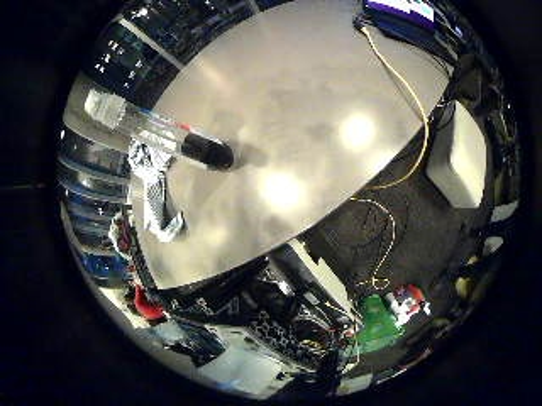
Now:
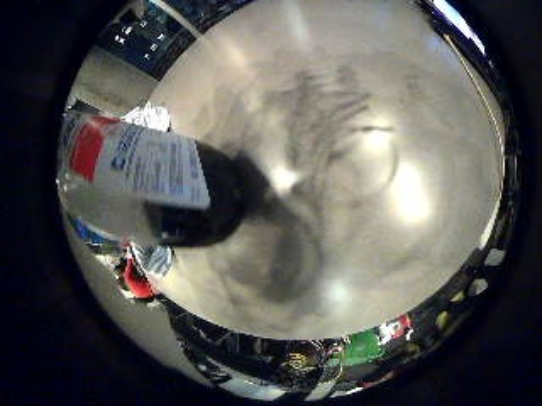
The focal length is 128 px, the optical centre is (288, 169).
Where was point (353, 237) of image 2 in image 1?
[264, 161]
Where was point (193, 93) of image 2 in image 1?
[192, 119]
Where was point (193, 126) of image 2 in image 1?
hidden
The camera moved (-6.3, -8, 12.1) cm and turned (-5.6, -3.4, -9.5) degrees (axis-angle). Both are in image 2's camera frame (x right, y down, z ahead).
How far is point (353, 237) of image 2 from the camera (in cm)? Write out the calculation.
Match in image 1: (264, 161)
Lens distortion: too large to triangulate
Estimated depth ≈ 7.0 cm
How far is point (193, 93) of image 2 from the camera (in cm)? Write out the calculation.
Match in image 1: (192, 119)
Lens distortion: too large to triangulate
Estimated depth ≈ 15.8 cm
